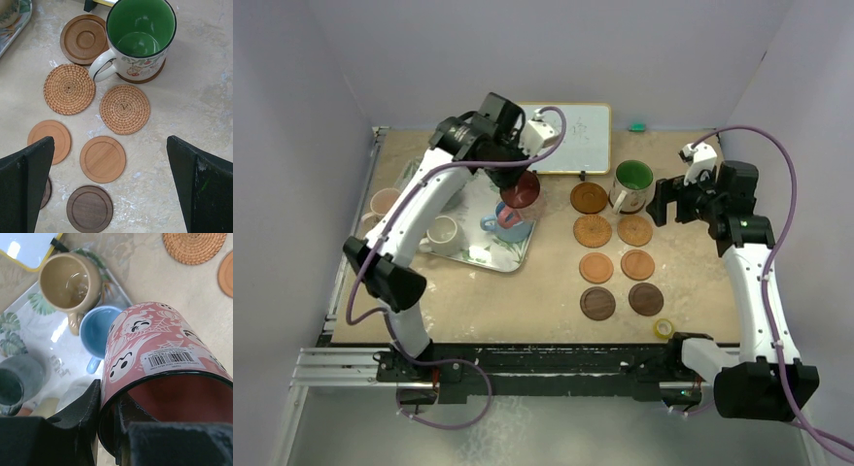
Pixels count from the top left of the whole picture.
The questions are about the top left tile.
range to the ringed coasters located at <102, 158>: 37.1 centimetres
the ringed coasters located at <102, 158> left/right of gripper: left
finger-to-green-lined mug located at <141, 29> gap: 28.0 centimetres
